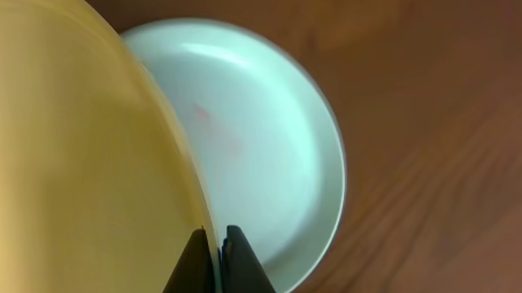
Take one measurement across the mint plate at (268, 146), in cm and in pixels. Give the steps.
Physical size ≈ 18.2 cm
Edge pixels: (202, 20), (317, 264)
Apparent size = √((317 − 202)² + (264 − 20)²) = 270 px
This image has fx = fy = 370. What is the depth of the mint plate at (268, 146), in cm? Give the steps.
Distance = focal length × physical size / apparent size = 370 × 18.2 / 270 = 24.9 cm
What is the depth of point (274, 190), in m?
0.252
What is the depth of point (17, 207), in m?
0.121
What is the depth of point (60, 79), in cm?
11.0
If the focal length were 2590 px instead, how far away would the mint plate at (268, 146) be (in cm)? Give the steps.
Distance = focal length × physical size / apparent size = 2590 × 18.2 / 270 = 174.6 cm
